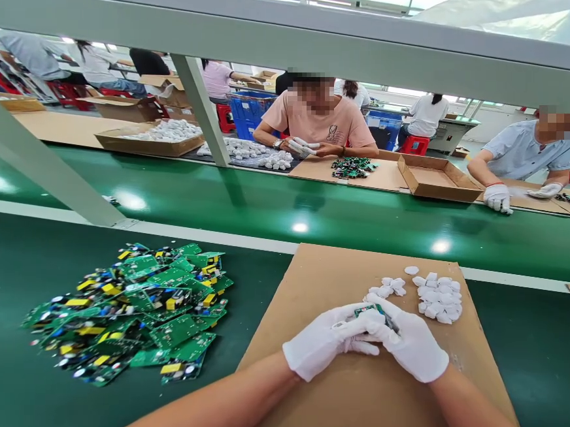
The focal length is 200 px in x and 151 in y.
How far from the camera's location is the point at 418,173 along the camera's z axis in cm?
90.4

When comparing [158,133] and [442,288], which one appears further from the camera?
[158,133]

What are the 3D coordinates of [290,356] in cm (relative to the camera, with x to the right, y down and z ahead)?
(0.6, 21.8, 23.0)

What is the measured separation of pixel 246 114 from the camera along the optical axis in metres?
3.156

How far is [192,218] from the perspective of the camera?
1.346 metres

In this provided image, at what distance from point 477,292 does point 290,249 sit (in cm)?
42.0

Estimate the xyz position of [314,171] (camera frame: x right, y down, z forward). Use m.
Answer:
(0.124, -0.225, 0.835)

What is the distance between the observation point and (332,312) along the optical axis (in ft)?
0.877

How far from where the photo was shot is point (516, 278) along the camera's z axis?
323mm

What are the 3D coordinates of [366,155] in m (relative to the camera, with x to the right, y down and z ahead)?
(0.403, -0.391, 0.970)

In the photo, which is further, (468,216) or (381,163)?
(381,163)

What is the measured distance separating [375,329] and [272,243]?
0.321m

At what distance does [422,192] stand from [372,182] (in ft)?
0.634

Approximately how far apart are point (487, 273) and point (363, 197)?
0.511m

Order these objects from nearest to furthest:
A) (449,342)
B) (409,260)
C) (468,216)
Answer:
1. (449,342)
2. (409,260)
3. (468,216)

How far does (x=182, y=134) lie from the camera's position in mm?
1142

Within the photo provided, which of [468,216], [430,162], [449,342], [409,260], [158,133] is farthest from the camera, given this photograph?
[158,133]

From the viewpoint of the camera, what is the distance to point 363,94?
2.546 meters

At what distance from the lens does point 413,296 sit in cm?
32.3

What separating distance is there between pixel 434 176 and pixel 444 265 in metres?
0.732

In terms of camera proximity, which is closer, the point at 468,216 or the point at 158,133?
the point at 468,216

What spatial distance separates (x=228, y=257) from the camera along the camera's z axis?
0.489 m

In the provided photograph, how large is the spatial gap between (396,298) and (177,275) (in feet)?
1.233
